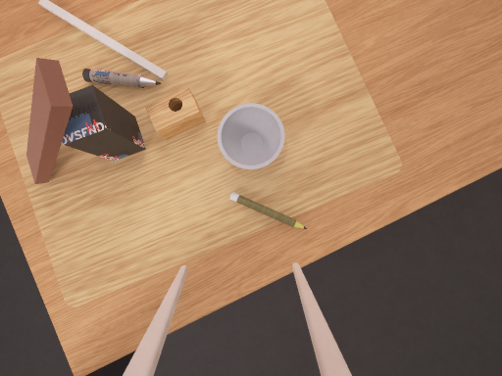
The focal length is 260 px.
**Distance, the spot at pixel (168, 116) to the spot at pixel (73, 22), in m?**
approx. 0.231 m

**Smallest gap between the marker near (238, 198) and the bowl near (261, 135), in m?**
approx. 0.042 m

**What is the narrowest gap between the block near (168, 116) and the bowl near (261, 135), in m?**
approx. 0.032 m

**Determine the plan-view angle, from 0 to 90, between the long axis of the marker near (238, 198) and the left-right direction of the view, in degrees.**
approx. 24°

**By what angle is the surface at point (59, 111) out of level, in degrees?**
approx. 90°

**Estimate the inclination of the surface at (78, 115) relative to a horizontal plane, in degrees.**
approx. 0°

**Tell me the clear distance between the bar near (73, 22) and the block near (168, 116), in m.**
approx. 0.047 m

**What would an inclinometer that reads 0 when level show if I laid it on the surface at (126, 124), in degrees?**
approx. 90°

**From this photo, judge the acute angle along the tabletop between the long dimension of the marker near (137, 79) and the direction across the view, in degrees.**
approx. 7°

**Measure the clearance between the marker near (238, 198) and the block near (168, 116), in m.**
approx. 0.113 m

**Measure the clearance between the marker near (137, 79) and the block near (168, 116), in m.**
approx. 0.039 m

